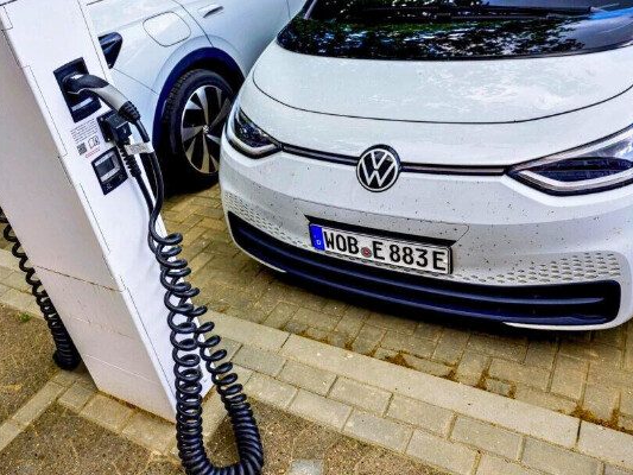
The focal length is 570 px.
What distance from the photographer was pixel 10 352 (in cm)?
294

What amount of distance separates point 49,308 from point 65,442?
1.99 ft

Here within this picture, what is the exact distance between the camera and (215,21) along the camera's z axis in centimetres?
400

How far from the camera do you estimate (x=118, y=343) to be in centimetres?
223

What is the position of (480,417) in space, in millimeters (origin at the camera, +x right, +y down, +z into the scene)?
(639, 704, 2259)

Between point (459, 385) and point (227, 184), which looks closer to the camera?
point (459, 385)

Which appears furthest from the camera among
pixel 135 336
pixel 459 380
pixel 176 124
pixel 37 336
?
pixel 176 124

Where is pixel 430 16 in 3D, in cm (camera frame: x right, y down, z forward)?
(56, -109, 282)

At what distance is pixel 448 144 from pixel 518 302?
2.29 ft

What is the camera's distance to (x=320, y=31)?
306cm

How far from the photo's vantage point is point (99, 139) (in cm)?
178

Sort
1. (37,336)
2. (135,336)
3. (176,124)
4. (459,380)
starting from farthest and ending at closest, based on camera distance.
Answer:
(176,124), (37,336), (459,380), (135,336)

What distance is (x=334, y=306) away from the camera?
9.81 ft

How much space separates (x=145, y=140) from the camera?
175 cm

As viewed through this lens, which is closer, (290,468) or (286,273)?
(290,468)

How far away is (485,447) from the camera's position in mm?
2143

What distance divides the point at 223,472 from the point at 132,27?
276 cm

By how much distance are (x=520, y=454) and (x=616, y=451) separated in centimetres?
32

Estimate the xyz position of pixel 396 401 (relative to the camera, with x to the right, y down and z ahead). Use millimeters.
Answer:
(325, 676, 2353)

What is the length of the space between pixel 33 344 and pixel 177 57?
2.04m

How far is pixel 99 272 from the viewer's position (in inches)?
77.3

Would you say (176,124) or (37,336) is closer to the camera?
(37,336)

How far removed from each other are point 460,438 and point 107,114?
172 cm
